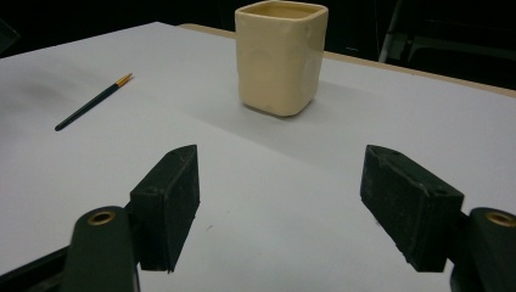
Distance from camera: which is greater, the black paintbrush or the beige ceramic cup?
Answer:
The black paintbrush.
